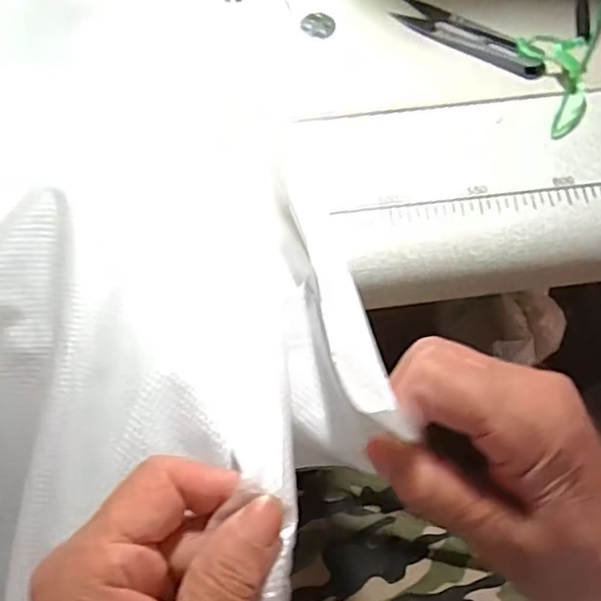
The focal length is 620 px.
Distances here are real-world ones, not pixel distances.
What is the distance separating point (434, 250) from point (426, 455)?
0.168 meters

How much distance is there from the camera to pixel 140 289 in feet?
1.030

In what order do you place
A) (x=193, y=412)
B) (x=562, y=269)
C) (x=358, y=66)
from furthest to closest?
1. (x=358, y=66)
2. (x=562, y=269)
3. (x=193, y=412)

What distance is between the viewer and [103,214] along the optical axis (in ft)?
1.087

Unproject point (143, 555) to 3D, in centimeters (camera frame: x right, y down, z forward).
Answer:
(-4.5, 7.4, 17.6)

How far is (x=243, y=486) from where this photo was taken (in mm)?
194

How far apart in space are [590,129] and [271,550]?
1.001ft

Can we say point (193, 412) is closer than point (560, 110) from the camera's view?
Yes

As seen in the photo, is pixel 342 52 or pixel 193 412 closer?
pixel 193 412

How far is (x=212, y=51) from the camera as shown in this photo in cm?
40.8

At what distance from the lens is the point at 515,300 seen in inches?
19.82

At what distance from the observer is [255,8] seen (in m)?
0.429

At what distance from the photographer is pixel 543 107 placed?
0.375 metres

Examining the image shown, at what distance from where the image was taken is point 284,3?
432 millimetres

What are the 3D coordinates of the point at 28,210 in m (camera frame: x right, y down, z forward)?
(-0.117, -0.035, 0.312)

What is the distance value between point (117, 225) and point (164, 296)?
4.1 cm

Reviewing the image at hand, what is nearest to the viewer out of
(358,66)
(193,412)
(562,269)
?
(193,412)

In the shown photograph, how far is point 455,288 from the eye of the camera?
0.351 m

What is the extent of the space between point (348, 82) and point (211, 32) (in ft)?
0.272

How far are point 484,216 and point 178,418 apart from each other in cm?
20.2

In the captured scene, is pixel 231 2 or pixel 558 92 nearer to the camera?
pixel 558 92

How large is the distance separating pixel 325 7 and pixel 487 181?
15.6 centimetres

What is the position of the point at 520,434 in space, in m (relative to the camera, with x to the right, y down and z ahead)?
(0.068, 0.041, 0.180)
